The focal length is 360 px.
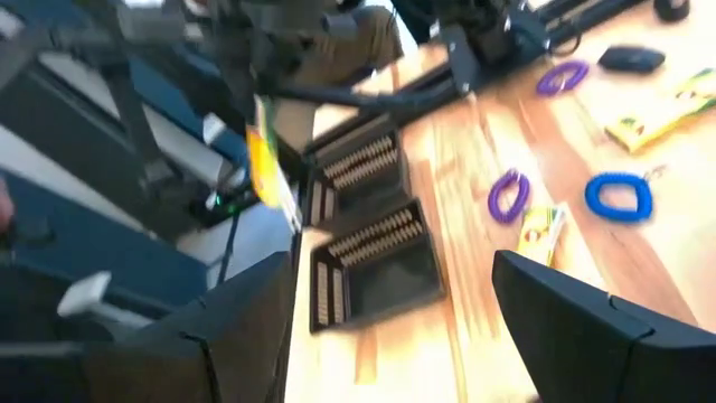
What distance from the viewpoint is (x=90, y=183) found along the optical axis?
252.1 centimetres

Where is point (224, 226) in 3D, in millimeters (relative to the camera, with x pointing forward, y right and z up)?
(2630, -1025, -178)

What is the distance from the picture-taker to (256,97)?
0.320m

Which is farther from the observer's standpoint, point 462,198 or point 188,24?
point 462,198

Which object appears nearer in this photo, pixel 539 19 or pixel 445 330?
pixel 445 330

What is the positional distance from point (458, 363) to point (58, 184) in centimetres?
290.8

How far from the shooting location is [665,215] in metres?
0.298

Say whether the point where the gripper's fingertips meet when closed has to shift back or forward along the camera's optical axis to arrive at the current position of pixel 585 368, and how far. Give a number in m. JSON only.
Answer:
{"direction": "back", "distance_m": 0.040}

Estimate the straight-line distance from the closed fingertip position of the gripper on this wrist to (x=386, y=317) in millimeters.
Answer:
306

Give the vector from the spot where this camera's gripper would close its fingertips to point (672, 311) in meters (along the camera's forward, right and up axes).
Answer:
(0.154, 0.216, -0.062)

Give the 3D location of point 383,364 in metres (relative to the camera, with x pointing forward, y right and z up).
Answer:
(0.379, 0.019, -0.170)

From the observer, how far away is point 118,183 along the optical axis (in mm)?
2575

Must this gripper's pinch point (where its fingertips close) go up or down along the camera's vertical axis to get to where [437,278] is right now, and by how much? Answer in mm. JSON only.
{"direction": "down", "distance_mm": 55}

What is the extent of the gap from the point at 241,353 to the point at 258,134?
0.287 metres

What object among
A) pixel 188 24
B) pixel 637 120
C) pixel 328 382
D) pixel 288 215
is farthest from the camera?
pixel 288 215

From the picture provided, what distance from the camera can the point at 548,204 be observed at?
14.33 inches

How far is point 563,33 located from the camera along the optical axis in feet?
1.491

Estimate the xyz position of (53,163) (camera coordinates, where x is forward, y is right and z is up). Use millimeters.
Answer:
(2386, -2083, 254)

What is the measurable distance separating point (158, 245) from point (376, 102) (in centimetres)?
211.4

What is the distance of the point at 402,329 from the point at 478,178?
0.196 metres

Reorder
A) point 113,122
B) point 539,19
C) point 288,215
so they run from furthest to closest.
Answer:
1. point 113,122
2. point 288,215
3. point 539,19

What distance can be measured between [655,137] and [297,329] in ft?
1.469

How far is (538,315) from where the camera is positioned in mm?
83

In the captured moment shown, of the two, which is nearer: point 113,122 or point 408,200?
point 408,200

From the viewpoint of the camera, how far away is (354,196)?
0.544 metres

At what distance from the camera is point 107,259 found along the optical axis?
179.0 centimetres

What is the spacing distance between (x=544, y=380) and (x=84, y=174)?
10.220 ft
